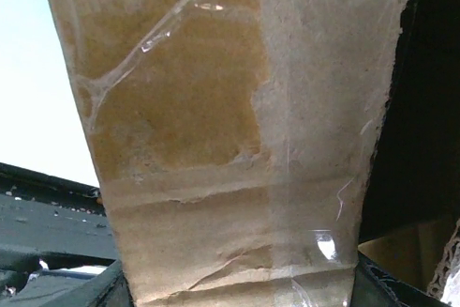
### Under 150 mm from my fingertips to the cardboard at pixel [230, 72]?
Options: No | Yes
Yes

